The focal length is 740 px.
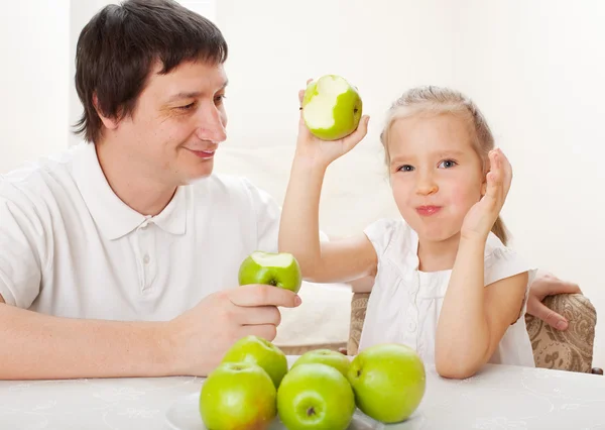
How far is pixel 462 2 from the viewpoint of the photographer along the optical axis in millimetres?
4039

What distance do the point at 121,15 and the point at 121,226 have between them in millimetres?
482

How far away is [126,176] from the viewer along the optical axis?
5.68ft

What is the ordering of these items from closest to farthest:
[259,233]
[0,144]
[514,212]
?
[259,233] → [0,144] → [514,212]

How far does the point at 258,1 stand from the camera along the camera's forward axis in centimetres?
376

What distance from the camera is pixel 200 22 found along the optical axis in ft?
5.56

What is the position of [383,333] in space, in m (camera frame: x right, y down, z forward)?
(0.19, 0.27, 1.72)

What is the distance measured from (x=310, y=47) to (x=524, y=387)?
2941 millimetres

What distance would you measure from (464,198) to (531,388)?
494 millimetres

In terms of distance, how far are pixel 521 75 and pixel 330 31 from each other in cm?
100

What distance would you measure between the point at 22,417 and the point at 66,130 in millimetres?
2566

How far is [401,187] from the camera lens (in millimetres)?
1597

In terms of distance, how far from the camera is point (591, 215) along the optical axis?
3.42m

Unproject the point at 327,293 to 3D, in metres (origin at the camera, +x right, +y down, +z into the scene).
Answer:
(0.10, 0.32, 3.05)

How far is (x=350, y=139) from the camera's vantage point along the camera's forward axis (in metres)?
1.50

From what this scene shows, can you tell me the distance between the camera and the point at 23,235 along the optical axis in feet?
4.94

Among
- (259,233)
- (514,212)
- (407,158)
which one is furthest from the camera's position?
(514,212)

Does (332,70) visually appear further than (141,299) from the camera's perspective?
Yes

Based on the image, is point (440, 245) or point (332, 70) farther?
point (332, 70)

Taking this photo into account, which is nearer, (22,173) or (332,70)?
(22,173)

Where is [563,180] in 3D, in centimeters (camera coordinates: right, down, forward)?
(124, -17, 355)

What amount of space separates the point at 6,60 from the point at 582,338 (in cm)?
227

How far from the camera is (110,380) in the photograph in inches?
47.1
